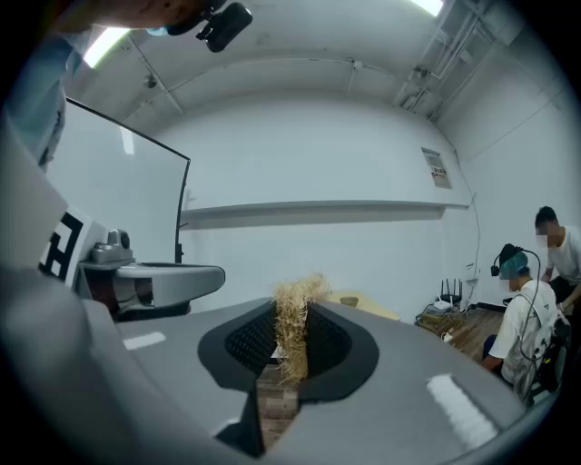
the point at x=311, y=199 z distance from camera: 1016mm
distance from camera to the point at x=261, y=186: 1041mm
spatial distance the point at x=354, y=163 to the point at x=352, y=277: 980mm
the point at x=243, y=238 distance from lens: 1142mm
distance from the point at x=243, y=238 to the point at x=340, y=136: 1291mm
the point at x=340, y=136 distance from lens: 1097mm
range the point at x=261, y=186 to the point at x=311, y=199: 405mm
